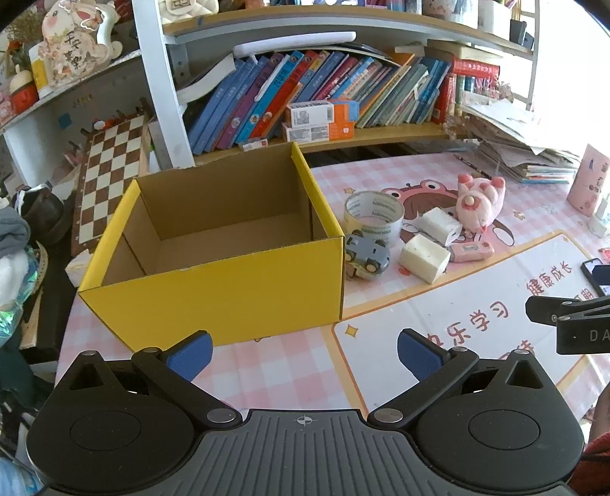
Give the pixel coordinates of the chessboard. Don't guess: give "NOT_FOUND" if it isn't shown. -> x=109, y=179
Does the camera see the spot at x=337, y=396 from a shorter distance than the pink plush pig seen at x=480, y=200? Don't guess: give "NOT_FOUND" if it isn't shown. -> yes
which is deeper the spot at x=291, y=54 or the spot at x=346, y=372 -> spot at x=291, y=54
